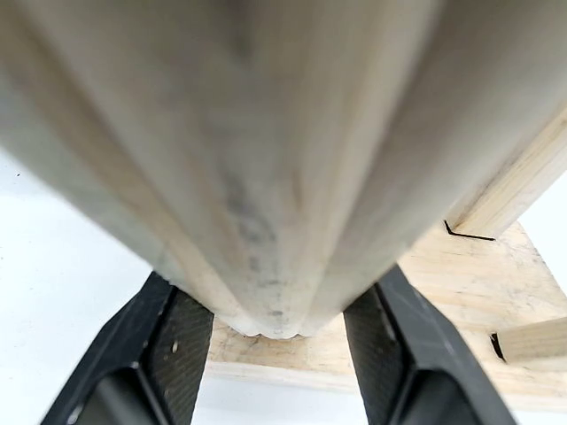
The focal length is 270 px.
Q: depth of the point at column 557, row 387
(in mm)
A: 126 mm.
Q: Is the point at column 546, row 90 in excess of 17 mm from the lens? Reply YES or NO.
A: YES.
Q: Which is the more faraway one, the point at column 296, row 406 or the point at column 498, row 68?
A: The point at column 296, row 406.
Q: The point at column 379, row 42 is how far from the camera (mm)?
A: 31 mm.
Q: I'd like the distance from the camera to the point at column 110, row 189. (in mm)
A: 44 mm.
